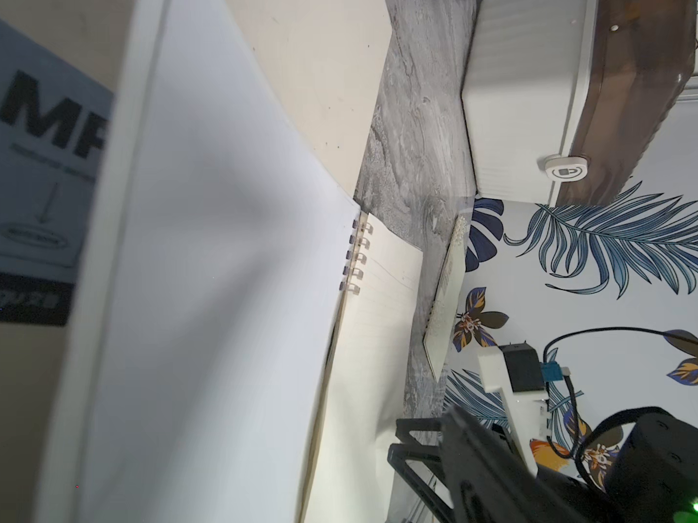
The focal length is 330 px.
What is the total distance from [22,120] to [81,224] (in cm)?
2.5

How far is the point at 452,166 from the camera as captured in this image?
46.0 cm

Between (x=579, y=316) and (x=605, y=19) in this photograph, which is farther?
(x=579, y=316)

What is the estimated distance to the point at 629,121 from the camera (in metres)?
0.42

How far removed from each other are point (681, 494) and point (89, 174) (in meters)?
0.35

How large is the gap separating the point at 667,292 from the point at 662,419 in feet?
1.56

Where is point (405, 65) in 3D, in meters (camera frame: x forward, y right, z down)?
(0.260, 0.045, -0.148)

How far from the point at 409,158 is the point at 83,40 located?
26.5cm

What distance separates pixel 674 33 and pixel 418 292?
14.71 inches

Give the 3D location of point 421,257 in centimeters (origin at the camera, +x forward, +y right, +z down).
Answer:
(38.1, 8.0, -0.6)

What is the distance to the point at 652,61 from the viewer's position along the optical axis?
0.37m

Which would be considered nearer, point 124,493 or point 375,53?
point 124,493

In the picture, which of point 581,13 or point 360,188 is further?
point 581,13

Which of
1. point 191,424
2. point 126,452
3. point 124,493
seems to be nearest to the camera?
point 124,493

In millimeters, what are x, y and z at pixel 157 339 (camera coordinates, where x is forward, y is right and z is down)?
(102, -62, 23)

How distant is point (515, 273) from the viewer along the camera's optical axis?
71.1 centimetres

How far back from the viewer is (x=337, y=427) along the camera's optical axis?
23.2 cm

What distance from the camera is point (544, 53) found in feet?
1.31

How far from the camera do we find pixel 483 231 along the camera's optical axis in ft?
2.45

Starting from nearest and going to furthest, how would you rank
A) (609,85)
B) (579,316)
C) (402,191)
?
(402,191) → (609,85) → (579,316)

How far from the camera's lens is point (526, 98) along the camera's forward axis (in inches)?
16.33

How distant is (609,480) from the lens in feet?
0.92

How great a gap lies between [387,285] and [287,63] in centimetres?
19.3
